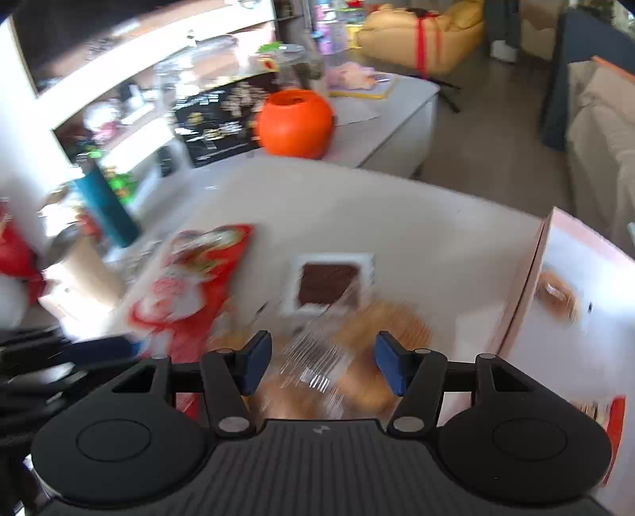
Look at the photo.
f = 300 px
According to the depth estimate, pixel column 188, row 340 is 7.7 inches from the camera.
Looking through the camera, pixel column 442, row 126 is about 54.8 inches away.
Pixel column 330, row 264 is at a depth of 9.8 inches.
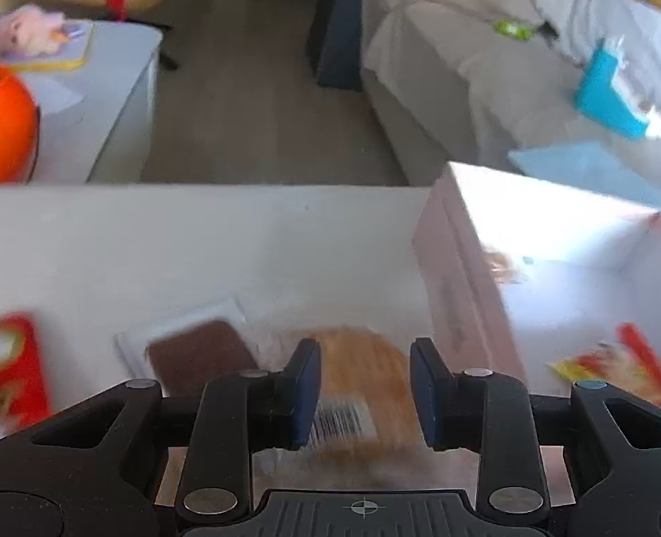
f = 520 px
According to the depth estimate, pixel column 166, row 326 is 10.3 inches from the camera.
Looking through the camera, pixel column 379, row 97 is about 63.1 inches away.
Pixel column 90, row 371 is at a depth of 9.1 inches.
